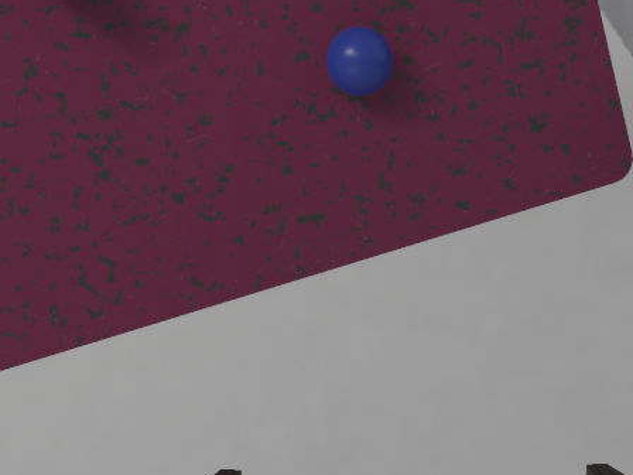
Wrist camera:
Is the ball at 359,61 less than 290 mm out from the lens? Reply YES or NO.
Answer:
NO
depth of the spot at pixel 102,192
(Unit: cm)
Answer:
47.7 cm
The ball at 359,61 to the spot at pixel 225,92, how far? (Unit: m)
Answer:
0.102 m
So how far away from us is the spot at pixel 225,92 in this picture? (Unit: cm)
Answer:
46.3 cm
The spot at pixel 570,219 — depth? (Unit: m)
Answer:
0.469 m
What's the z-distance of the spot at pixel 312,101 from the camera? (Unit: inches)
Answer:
18.2 in
